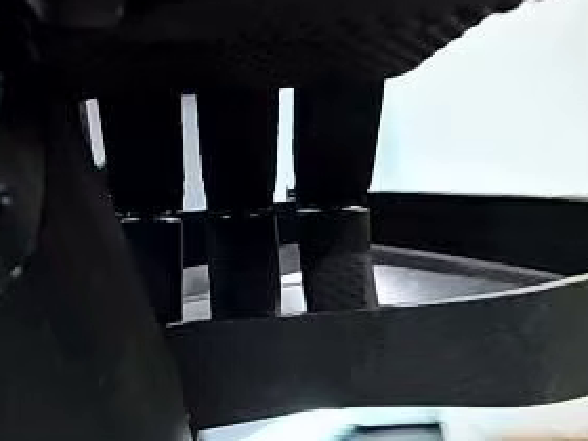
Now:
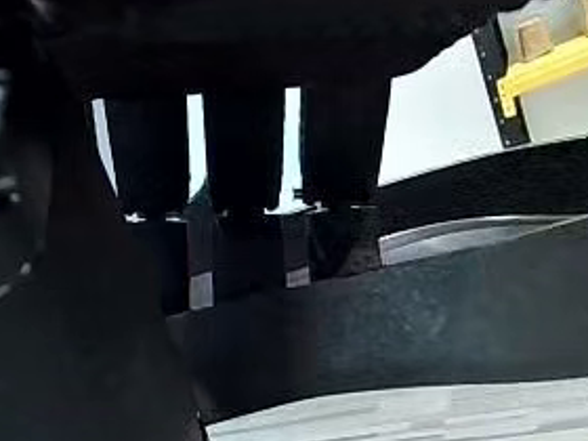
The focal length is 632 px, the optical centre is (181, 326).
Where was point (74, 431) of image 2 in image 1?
on the gripper
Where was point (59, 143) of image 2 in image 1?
on the gripper
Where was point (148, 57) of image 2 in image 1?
on the gripper
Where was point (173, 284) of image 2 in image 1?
moved
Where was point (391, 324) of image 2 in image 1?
moved
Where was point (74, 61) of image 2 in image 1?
on the gripper
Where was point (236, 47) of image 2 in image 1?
on the gripper
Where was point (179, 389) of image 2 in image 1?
on the gripper
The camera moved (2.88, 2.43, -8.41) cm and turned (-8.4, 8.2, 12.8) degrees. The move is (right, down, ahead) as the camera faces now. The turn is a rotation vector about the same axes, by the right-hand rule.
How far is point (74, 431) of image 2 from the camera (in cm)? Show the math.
Match in image 1: it moves with the camera, so can't triangulate
Estimated depth ≈ 7.3 cm
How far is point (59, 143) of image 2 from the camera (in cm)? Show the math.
Match in image 1: it moves with the camera, so can't triangulate
Estimated depth ≈ 6.4 cm
